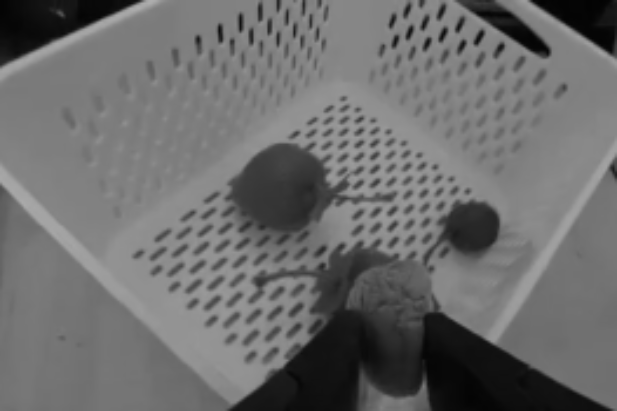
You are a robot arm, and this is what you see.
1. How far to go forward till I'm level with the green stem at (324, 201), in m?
0.113m
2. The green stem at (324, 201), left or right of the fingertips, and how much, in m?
Left: 0.022m
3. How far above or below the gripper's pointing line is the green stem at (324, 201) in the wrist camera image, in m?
Up: 0.007m
